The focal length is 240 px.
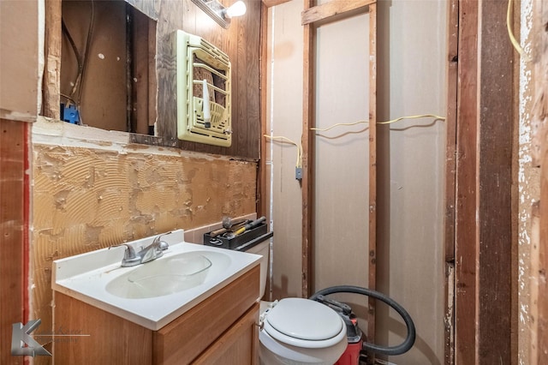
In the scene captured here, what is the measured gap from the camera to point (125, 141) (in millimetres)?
905

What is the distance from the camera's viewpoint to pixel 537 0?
0.50 meters

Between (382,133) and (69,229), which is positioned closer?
(69,229)

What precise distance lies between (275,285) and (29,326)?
1.34m

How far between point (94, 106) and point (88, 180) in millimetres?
453

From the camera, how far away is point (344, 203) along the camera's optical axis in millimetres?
1551

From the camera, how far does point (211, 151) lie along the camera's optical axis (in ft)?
4.36

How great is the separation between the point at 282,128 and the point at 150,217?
1.08m

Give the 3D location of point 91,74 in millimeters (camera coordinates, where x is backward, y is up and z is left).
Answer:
(-1049, 478, 807)

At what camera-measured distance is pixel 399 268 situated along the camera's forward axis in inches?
55.5

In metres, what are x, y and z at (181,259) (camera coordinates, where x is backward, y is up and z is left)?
(-0.97, -0.31, 0.38)

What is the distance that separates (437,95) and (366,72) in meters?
0.42

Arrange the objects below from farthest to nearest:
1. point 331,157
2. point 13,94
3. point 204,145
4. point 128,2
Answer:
point 331,157 > point 204,145 > point 128,2 > point 13,94

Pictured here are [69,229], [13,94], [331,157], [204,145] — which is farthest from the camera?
[331,157]

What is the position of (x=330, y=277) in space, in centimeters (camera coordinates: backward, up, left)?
(-159, -63, -38)

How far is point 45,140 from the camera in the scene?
2.26ft

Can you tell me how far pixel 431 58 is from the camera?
4.37ft

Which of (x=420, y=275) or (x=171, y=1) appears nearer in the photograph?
(x=171, y=1)

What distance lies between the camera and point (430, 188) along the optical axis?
1342 mm

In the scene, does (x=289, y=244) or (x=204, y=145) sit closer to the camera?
(x=204, y=145)

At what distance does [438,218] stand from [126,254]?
152 centimetres

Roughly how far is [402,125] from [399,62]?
14.8 inches

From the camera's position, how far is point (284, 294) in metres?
1.71
